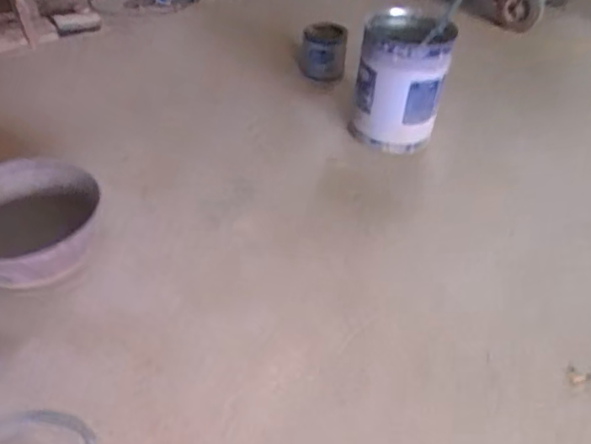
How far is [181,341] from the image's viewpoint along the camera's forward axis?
3.817ft

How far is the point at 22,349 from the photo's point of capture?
1.129m

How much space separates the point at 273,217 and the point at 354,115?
48.0 cm

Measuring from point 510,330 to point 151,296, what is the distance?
788 mm

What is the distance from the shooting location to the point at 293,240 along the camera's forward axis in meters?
1.438

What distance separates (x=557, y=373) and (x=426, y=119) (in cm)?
87.4

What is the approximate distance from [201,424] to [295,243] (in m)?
0.529

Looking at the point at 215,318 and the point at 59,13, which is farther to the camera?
the point at 59,13

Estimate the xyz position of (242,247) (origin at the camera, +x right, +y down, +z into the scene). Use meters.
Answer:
(-0.132, 0.064, 1.405)

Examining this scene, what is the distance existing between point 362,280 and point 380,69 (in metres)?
0.666

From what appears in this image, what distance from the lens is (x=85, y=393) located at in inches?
41.91

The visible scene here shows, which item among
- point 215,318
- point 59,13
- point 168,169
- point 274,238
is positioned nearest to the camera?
point 215,318

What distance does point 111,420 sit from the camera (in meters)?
1.033

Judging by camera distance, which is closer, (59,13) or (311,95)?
(311,95)

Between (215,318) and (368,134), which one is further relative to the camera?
(368,134)

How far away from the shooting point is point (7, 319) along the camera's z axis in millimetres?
1169

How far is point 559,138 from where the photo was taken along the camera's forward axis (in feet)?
5.841

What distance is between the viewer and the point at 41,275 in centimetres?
122.7

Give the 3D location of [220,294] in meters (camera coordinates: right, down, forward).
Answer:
(-0.172, 0.166, 1.273)

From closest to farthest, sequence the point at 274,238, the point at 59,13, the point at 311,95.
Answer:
the point at 274,238 → the point at 311,95 → the point at 59,13

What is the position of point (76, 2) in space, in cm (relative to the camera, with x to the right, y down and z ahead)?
(-87.0, -86.9, 224.4)

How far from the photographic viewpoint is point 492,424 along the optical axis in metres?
1.071

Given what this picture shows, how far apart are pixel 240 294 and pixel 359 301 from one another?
0.912ft
